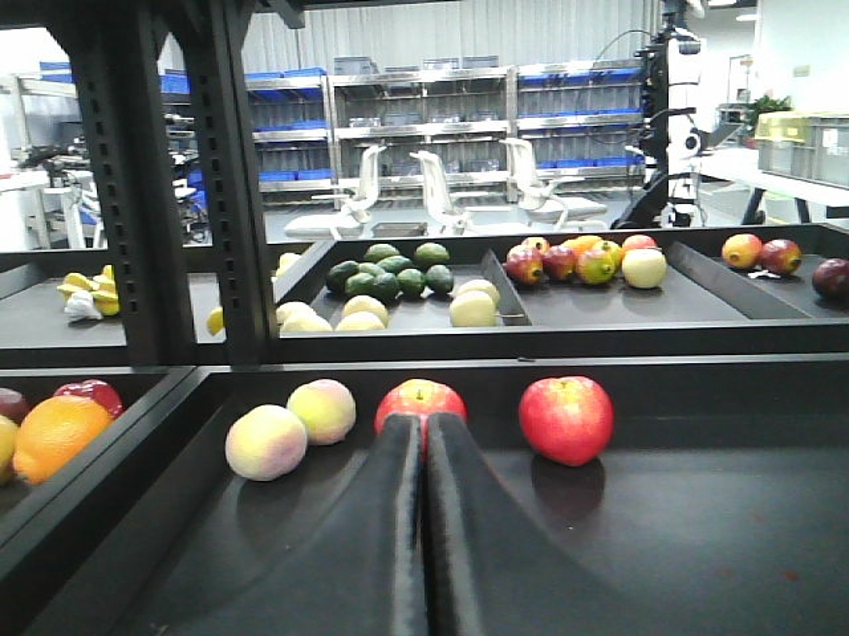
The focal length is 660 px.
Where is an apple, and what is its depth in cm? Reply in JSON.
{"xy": [564, 411], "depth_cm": 67.1}
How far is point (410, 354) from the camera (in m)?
0.918
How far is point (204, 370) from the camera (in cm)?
83.5
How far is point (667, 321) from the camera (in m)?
1.138
